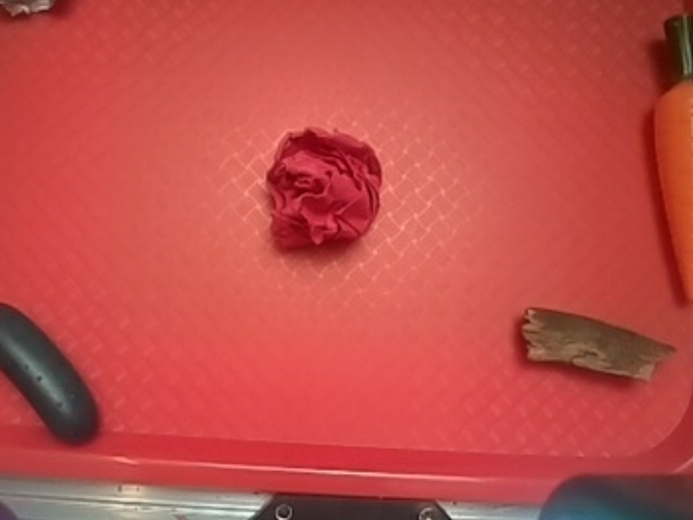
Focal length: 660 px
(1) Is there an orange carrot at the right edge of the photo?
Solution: Yes, partly in view.
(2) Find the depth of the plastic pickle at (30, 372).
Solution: approximately 25.9cm
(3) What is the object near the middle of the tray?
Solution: It is a crumpled ball of dark red paper or similar material.
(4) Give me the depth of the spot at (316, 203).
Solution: approximately 27.3cm
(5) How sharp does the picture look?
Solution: The picture is slightly soft and grainy, but the objects are still easy to make out.
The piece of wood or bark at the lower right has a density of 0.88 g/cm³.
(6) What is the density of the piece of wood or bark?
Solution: 0.88 g/cm³
